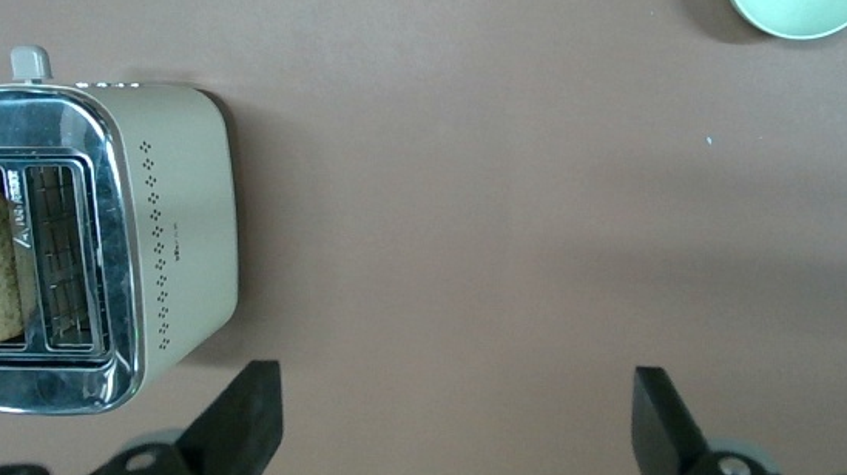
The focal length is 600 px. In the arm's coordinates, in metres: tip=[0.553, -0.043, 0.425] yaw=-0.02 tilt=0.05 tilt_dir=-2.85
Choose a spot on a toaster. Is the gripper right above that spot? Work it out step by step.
Toaster: at (118, 216)
Spot straight below the gripper: (506, 191)
Error right in the picture: about -0.273 m
Error up in the picture: about 0.009 m (measured in the arm's xy plane; from this camera angle, the point appears below the landing spot)
Picture right, in the arm's axes = (cos(yaw), sin(yaw)) = (cos(-0.02), sin(-0.02)) = (1.000, -0.020)
Picture up, in the arm's axes = (-sin(yaw), cos(yaw)) = (0.020, 1.000)
Move = error right * picture right + error up * picture up = -0.273 * (1.000, -0.020) + 0.009 * (0.020, 1.000) = (-0.273, 0.014) m
Target = tip + move = (0.553, -0.043) + (-0.273, 0.014) = (0.280, -0.029) m
Distance to move = sqrt((-0.273)^2 + 0.014^2) = 0.273 m
Lined up (within 0.02 m)? 0.273 >= 0.02, so no
